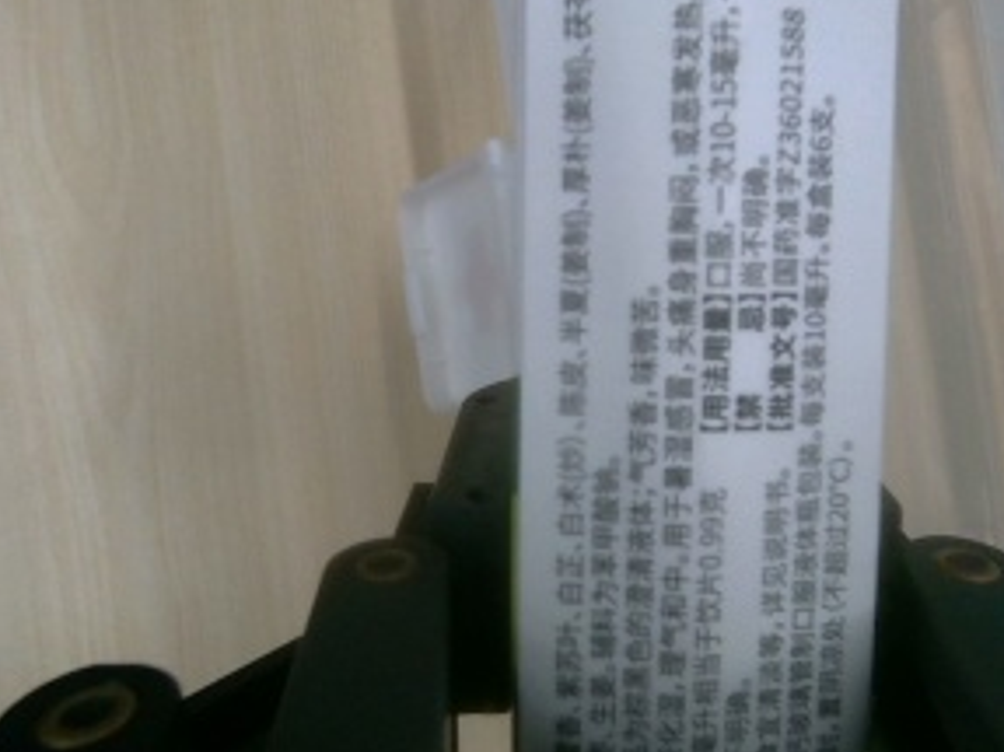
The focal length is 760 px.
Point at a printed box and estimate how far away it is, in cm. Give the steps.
Position in the image: (701, 320)
Edge pixels: (525, 384), (882, 391)
Apparent size = sqrt((882 - 525)^2 + (391 - 384)^2) = 357 px
Real size: about 3.1 cm
Distance from the camera = focal length * real size / apparent size = 760 * 3.1 / 357 = 6.6 cm
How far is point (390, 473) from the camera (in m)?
0.284
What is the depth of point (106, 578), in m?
0.273
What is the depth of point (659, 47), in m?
0.062
